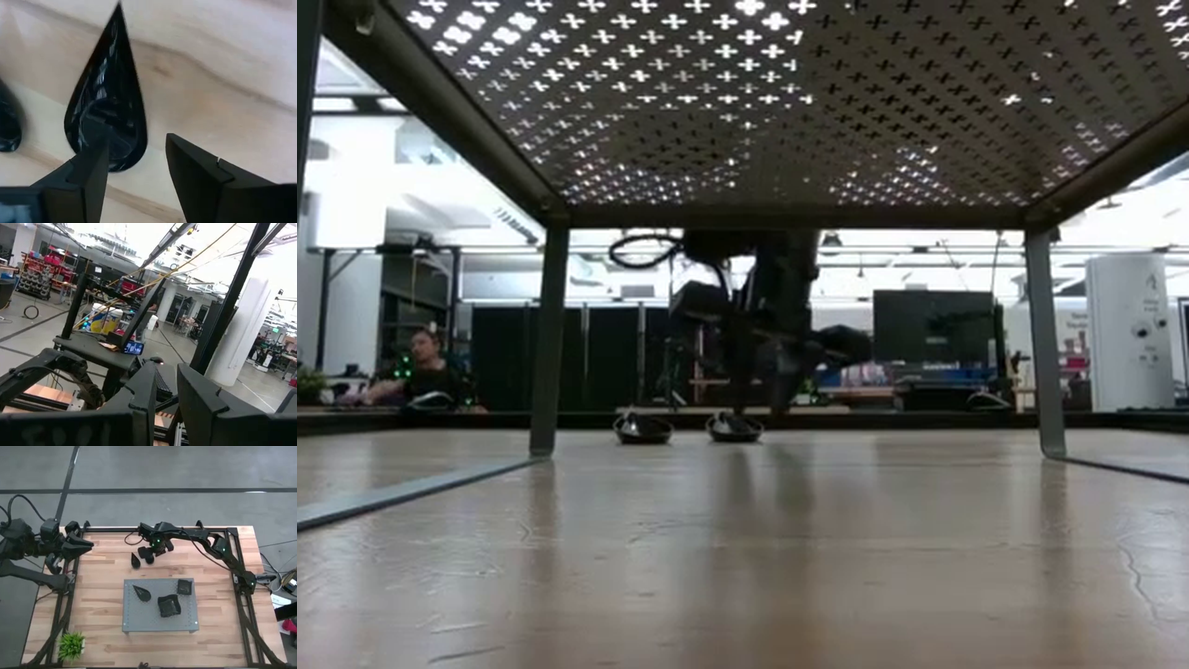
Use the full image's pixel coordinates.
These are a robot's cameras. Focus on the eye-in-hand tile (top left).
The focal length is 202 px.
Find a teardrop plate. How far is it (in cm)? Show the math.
Location: (107, 106)
Edge pixels: (71, 97), (138, 82)
Apparent size = sqrt((138 - 71)^2 + (97 - 82)^2) = 69 px
Actual size ≈ 3.7 cm
Depth = focal length * actual size / apparent size = 202 * 3.7 / 69 = 10.8 cm
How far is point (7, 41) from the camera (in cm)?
12.4
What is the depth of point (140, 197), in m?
0.14
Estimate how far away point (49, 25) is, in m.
0.12
